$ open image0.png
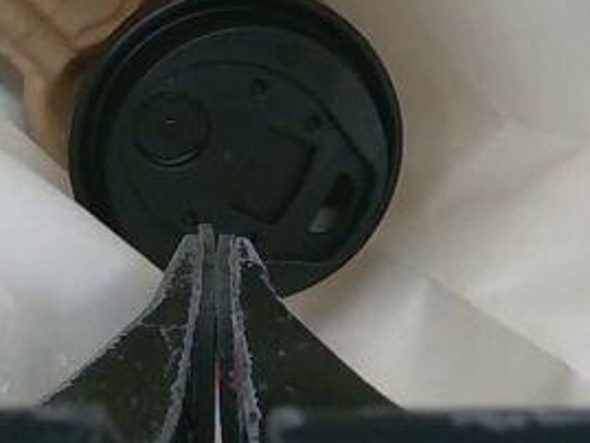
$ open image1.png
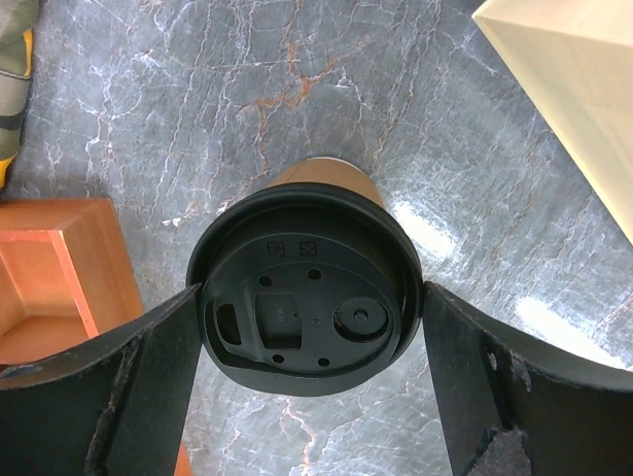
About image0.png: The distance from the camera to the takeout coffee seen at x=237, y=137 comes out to 21.0 cm.
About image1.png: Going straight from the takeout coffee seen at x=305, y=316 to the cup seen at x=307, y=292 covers 1.0 cm.
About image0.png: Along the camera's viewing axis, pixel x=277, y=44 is 20.7 cm out.
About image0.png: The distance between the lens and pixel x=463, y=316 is 18.6 cm.
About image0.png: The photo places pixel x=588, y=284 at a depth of 16.5 cm.
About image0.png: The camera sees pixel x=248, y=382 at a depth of 9.1 cm.
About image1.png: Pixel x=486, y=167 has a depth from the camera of 21.9 cm.
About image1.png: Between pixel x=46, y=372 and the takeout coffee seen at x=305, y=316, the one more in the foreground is pixel x=46, y=372.
